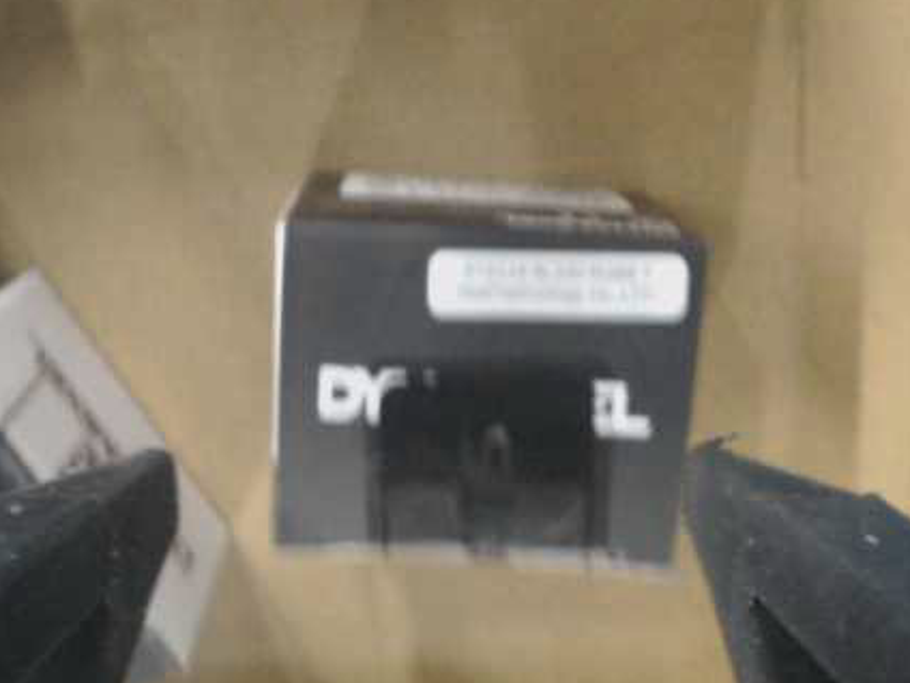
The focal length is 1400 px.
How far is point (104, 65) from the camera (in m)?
0.231
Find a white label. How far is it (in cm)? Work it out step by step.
Position in the image: (559, 286)
Opposite edges: (427, 284), (687, 288)
Span in pixels = √((687 − 427)² + (288 − 284)²) = 260 px
Actual span ≈ 3.5 cm
Distance from the camera = focal length × actual span ÷ span in pixels = 1400 × 3.5 ÷ 260 = 18.8 cm
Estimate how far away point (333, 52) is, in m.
0.230
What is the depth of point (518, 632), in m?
0.260
